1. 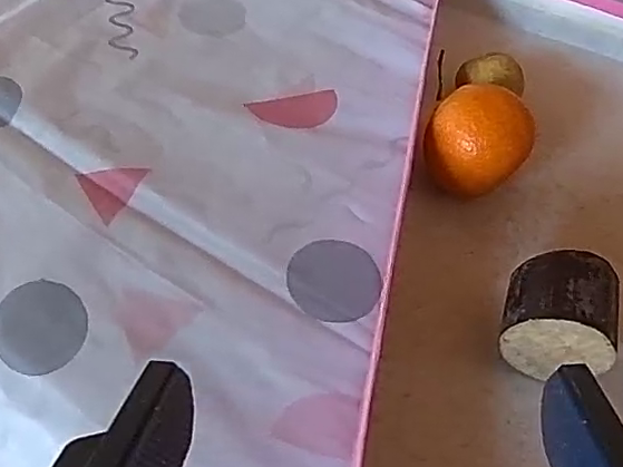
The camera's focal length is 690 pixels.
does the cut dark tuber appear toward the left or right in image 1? Right.
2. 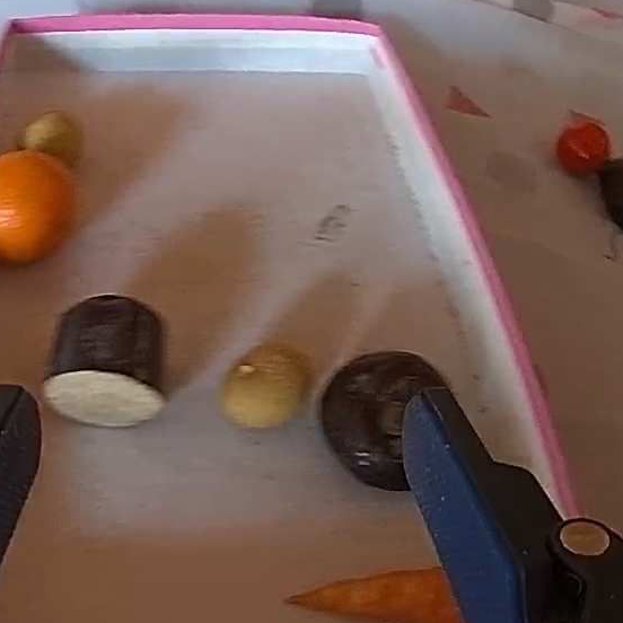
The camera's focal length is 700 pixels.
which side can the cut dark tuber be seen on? Left.
